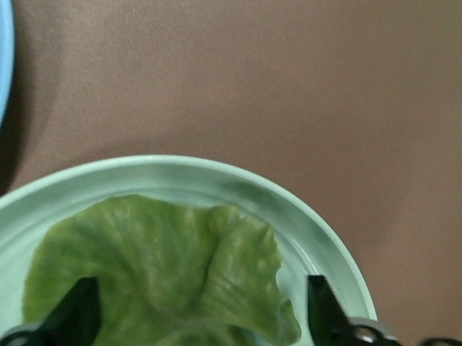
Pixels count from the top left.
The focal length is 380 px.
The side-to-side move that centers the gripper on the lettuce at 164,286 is 13 millimetres left.
